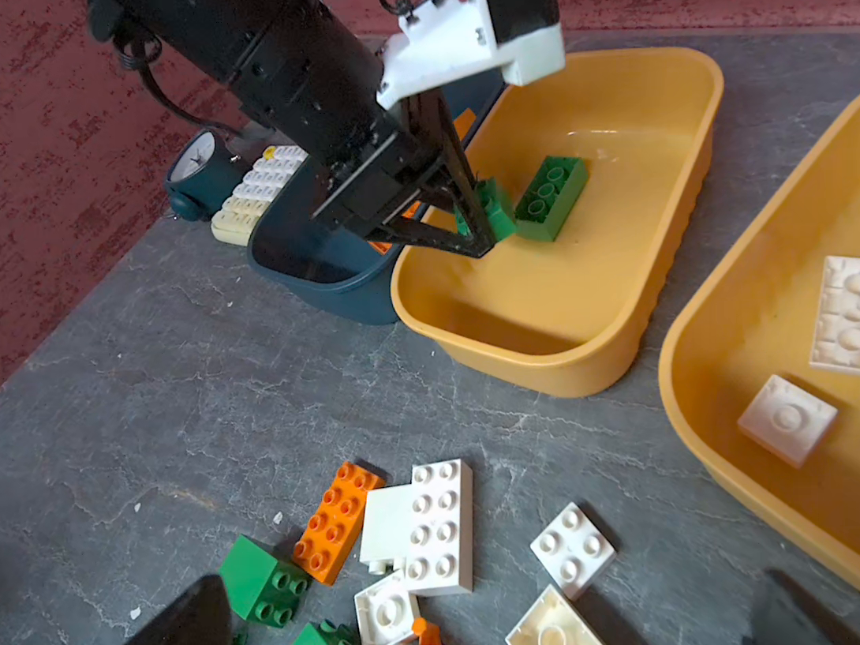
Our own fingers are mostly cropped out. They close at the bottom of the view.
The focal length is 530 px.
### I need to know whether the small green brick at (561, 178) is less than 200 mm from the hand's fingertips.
Nope.

